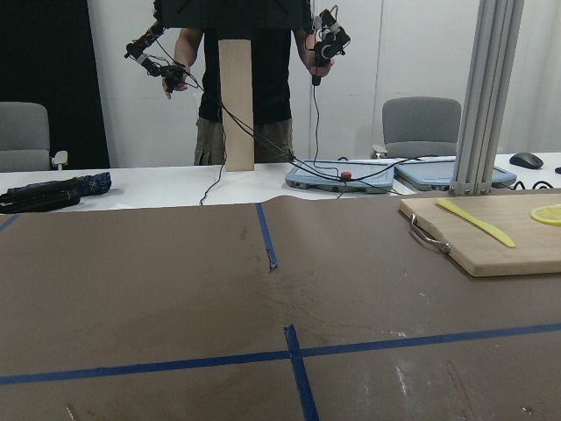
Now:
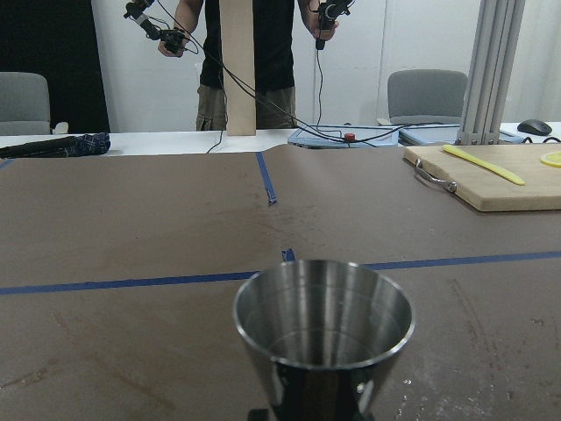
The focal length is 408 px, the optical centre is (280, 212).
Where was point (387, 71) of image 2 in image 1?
[382, 98]
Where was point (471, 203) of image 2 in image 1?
[464, 267]
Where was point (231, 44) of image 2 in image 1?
[230, 84]
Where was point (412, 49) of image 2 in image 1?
[405, 76]
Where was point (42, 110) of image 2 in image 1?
[42, 139]
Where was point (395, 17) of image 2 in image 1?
[389, 46]
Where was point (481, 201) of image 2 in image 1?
[474, 267]
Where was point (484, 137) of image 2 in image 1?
[476, 187]
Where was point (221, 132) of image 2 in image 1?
[220, 168]
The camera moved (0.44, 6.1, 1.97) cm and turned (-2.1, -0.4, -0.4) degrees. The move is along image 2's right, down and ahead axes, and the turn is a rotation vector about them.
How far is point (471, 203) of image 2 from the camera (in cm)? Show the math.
Match in image 1: (464, 267)
Lens distortion: small
Corrected for the turn = (464, 267) rotated by (2.1, 0.4, 0.4) degrees = (466, 253)
Shift in y = 253 - 203 = 50 px
Pixels from centre = 253 - 212 = 41 px
Depth = (focal length * move down - pixels from centre * move ahead) / shift = (408 * 6.1 - 41 * 1.97) / 50 = (2488.8 - 80.77) / 50 = 2408.03 / 50 = 48.2 cm
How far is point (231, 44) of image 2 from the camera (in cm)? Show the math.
Match in image 1: (230, 84)
Lens distortion: small
Corrected for the turn = (230, 84) rotated by (2.1, 0.4, 0.4) degrees = (233, 67)
Shift in y = 67 - 44 = 23 px
Pixels from centre = 67 - 212 = -145 px
Depth = (focal length * move down - pixels from centre * move ahead) / shift = (408 * 6.1 - (-145) * 1.97) / 23 = (2488.8 - (-285.65)) / 23 = 2774.45 / 23 = 120.6 cm
